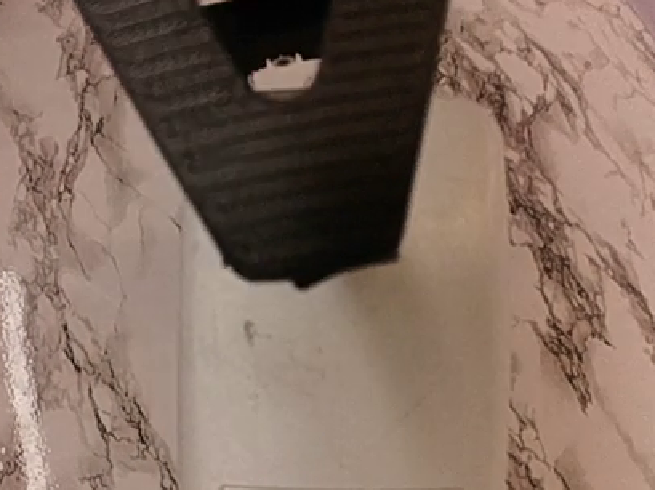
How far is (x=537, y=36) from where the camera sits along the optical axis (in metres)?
0.49

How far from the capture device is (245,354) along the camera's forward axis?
82mm

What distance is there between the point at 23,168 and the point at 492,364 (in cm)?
34.8

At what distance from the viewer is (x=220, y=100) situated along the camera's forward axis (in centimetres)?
4.9

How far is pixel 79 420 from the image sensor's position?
10.81 inches

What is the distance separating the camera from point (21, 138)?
0.34 m

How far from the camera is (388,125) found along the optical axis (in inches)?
1.92

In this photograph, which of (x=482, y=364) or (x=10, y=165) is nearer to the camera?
(x=482, y=364)

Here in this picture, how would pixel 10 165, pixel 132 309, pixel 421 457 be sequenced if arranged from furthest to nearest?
pixel 10 165, pixel 132 309, pixel 421 457

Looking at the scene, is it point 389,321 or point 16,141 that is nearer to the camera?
point 389,321

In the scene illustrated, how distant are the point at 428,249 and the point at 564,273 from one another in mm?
334

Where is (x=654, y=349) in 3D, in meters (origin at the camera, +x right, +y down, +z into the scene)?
(0.250, 0.076, 0.367)

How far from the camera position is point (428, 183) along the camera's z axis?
0.09 m

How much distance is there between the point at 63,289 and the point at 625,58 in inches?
22.52

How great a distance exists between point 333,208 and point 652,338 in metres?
0.41

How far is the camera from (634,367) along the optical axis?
0.36 meters

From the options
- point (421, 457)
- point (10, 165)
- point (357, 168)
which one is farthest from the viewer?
point (10, 165)

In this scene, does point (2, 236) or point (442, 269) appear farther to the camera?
point (2, 236)

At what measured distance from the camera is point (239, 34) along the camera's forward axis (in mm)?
119

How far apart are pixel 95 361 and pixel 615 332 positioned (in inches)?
13.89

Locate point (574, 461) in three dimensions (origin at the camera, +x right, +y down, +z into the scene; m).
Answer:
(0.163, 0.139, 0.318)

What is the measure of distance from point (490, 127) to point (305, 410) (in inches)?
2.15

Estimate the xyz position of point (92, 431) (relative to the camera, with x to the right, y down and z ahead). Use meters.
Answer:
(-0.130, 0.101, 0.273)
